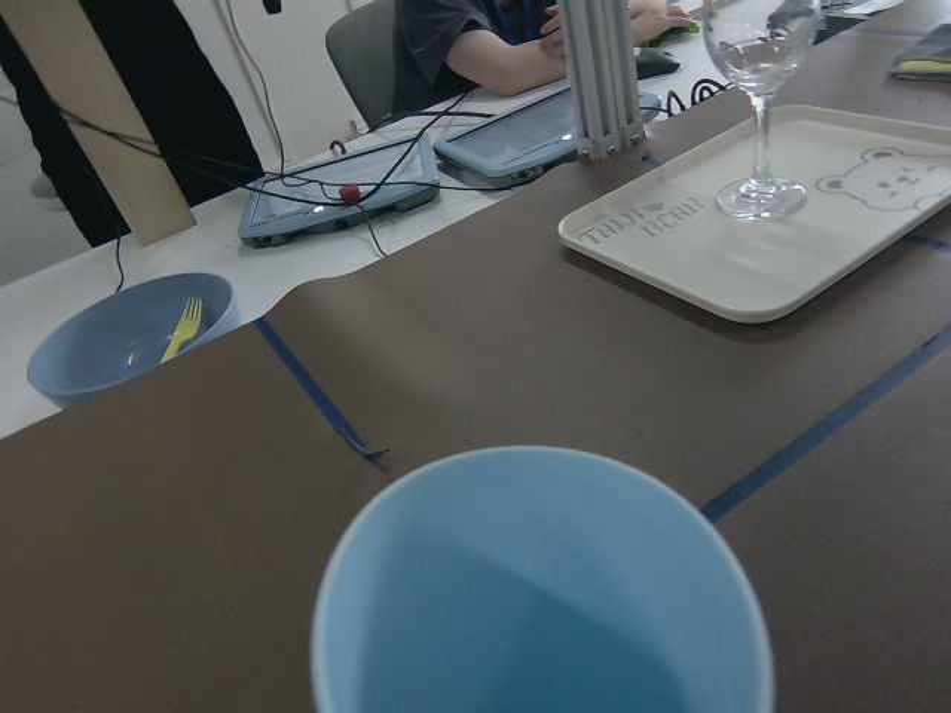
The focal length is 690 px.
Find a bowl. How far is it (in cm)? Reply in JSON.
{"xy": [116, 340], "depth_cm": 69.5}
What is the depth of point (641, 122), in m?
0.702
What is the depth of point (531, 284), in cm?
54.3
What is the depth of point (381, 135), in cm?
111.9
